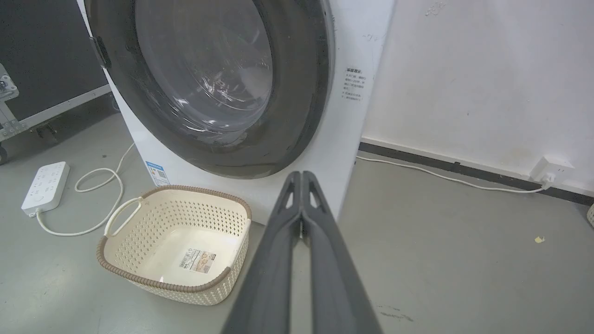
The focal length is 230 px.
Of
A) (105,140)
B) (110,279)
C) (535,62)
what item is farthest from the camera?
(105,140)

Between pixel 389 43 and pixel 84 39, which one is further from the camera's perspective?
pixel 84 39

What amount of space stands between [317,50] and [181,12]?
0.992ft

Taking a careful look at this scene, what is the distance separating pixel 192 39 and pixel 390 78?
654 mm

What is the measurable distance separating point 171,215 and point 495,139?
3.678 feet

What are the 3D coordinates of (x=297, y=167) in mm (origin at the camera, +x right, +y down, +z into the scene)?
(4, 4, 482)

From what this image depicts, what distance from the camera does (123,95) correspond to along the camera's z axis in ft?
1.650

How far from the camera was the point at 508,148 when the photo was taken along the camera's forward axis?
0.806m

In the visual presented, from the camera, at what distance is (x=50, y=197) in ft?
2.351

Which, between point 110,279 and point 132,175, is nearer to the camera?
point 110,279

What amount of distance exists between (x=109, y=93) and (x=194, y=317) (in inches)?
49.32

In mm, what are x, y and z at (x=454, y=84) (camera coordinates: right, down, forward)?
(534, -272, 748)

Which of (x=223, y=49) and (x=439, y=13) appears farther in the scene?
(x=439, y=13)

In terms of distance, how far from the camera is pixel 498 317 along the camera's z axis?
0.520 m

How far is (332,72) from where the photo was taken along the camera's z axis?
0.325 meters

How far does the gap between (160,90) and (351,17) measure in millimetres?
427

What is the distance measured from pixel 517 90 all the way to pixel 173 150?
1.043 metres

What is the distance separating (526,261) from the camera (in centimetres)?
63.5

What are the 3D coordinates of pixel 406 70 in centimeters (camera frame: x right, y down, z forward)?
(38.1, -32.8, 77.4)

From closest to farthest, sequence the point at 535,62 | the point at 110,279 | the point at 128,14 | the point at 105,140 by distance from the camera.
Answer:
1. the point at 128,14
2. the point at 110,279
3. the point at 535,62
4. the point at 105,140

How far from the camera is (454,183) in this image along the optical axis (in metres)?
0.887

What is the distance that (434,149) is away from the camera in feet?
2.940

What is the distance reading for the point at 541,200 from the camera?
828mm
